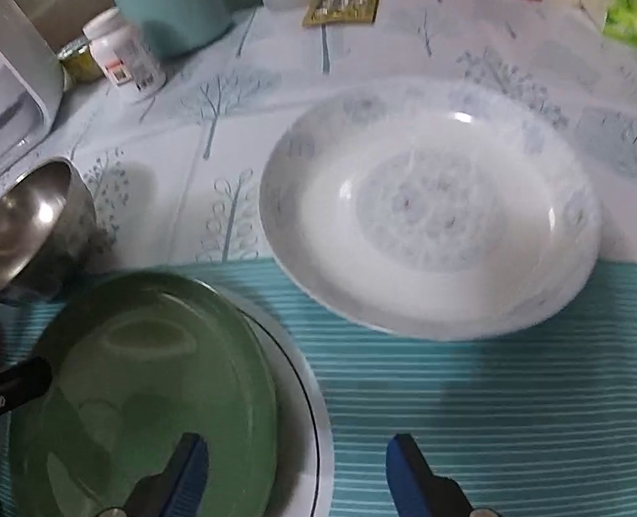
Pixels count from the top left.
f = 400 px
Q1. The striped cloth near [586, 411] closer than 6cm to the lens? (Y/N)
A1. N

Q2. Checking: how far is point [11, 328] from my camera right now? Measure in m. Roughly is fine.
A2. 0.24m or so.

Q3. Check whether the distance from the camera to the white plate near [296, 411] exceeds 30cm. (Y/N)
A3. N

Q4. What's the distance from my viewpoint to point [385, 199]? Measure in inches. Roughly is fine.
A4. Close to 9in.

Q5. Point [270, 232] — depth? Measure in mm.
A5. The camera is 188mm from point [270, 232].

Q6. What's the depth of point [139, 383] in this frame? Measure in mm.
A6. Approximately 184mm.

